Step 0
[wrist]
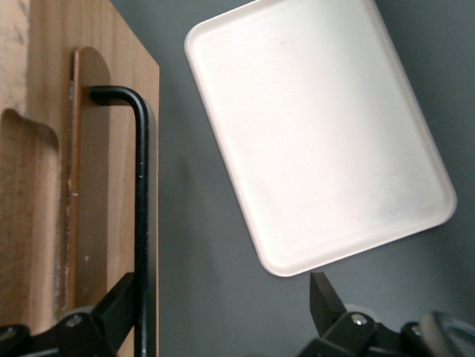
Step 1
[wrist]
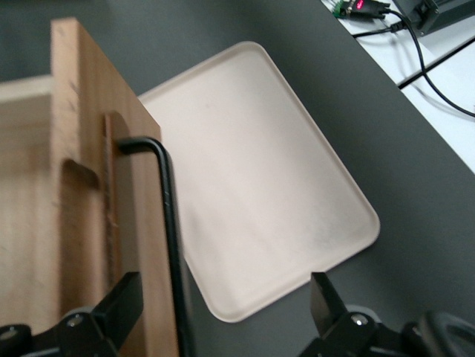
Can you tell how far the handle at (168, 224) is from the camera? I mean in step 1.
approximately 18.2 centimetres
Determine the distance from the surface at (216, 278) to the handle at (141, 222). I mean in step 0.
approximately 28.8 centimetres
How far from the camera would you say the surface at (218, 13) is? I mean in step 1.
approximately 50.8 centimetres
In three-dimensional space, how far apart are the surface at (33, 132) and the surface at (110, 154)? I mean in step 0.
approximately 4.7 centimetres
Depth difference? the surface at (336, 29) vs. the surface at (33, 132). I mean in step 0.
approximately 27.0 centimetres
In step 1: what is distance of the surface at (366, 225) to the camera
approximately 40.4 centimetres
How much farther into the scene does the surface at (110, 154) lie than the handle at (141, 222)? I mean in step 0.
approximately 3.6 centimetres
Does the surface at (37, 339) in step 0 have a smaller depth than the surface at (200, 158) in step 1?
yes
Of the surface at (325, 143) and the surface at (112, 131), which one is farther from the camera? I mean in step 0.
the surface at (325, 143)
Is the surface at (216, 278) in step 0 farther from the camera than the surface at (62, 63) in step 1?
yes
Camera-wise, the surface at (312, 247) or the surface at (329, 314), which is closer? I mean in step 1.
the surface at (329, 314)
